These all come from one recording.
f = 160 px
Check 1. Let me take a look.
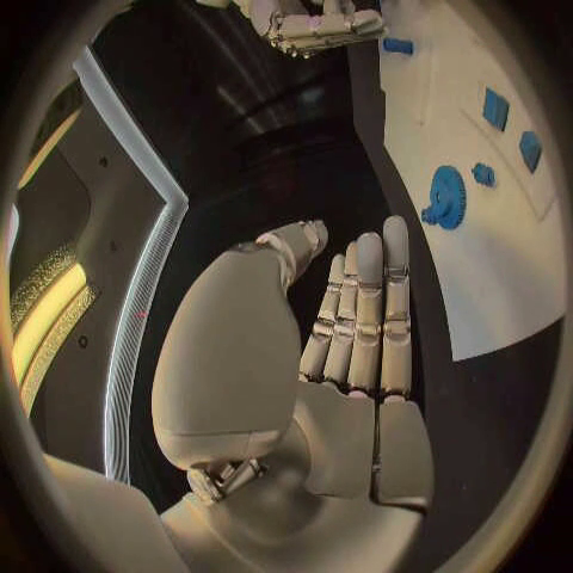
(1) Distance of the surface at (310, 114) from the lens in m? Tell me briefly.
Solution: Maybe 0.924 metres.
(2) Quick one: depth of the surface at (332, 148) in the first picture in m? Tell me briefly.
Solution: Depth: 1.012 metres.
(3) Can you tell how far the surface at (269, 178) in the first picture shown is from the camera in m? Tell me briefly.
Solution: I'd estimate 1.122 metres.
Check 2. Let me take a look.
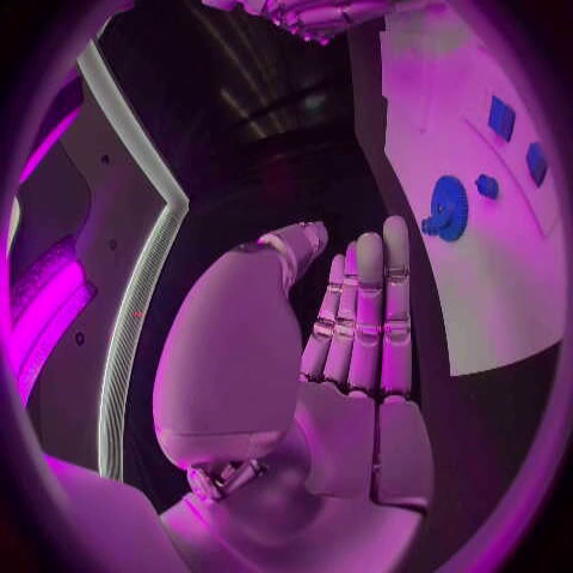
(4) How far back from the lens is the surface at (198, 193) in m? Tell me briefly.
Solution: Somewhere near 1.535 metres.
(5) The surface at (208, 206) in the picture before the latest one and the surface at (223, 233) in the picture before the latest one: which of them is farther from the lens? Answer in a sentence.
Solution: The surface at (208, 206) in the picture before the latest one is further away.
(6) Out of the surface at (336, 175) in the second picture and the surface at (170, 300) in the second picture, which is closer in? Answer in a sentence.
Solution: It looks like the surface at (336, 175) in the second picture is nearer.
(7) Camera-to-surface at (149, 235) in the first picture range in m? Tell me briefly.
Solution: That's 1.251 metres.
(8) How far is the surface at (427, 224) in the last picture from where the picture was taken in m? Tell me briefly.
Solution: 0.154 metres, roughly.
